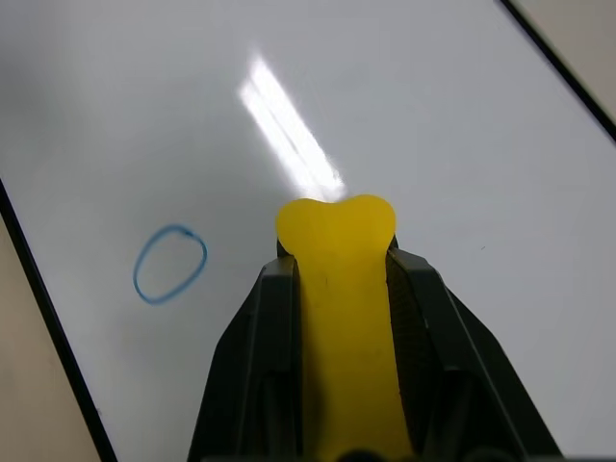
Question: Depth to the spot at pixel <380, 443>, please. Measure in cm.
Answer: Around 7.9 cm

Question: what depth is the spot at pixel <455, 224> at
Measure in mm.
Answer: Around 134 mm

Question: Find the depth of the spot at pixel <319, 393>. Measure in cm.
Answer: Around 8.3 cm

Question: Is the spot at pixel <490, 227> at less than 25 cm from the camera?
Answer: Yes

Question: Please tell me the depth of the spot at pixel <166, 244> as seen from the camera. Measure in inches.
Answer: Around 5.5 in

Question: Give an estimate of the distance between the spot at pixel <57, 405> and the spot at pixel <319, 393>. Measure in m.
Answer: Around 0.105 m

